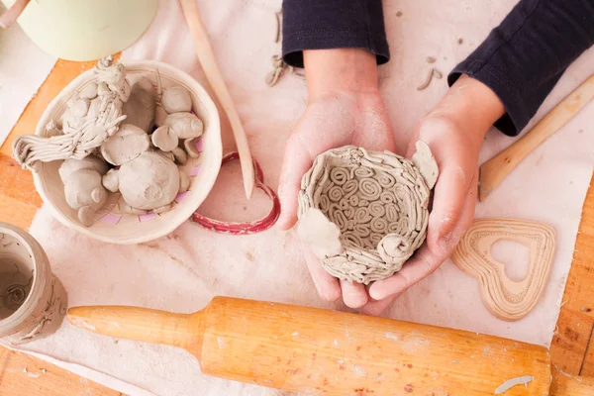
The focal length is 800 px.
<question>How far into the scene is the ceramic bowl with clay pieces @ (194, 167), counting from the camera?
A) 0.582 metres B) 0.841 metres</question>
<answer>A)</answer>
<question>Before I do anything, I need to know how wide the ceramic bowl with clay pieces @ (194, 167) is.
A) 0.135 metres B) 0.216 metres</question>
<answer>A)</answer>
